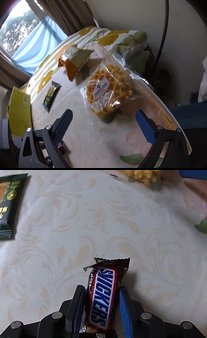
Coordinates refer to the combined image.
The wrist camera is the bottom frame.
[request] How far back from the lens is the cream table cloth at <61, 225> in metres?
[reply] From the lens, the cream table cloth at <61, 225> is about 0.139m away.
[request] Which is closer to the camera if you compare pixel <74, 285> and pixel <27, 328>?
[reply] Pixel <74, 285> and pixel <27, 328> differ in depth, and the closer of them is pixel <27, 328>.
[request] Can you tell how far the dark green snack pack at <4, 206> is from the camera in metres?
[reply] The dark green snack pack at <4, 206> appears at a camera distance of 0.136m.
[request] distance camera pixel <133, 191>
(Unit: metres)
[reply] Pixel <133, 191> is at a depth of 0.159m.
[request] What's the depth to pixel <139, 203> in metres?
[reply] Looking through the camera, pixel <139, 203> is about 0.156m away.
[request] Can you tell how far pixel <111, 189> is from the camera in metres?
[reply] By my estimate, pixel <111, 189> is 0.156m from the camera.
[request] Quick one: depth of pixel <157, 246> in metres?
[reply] Pixel <157, 246> appears at a camera distance of 0.147m.
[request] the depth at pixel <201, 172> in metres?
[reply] Seen from the camera, pixel <201, 172> lies at a depth of 0.125m.
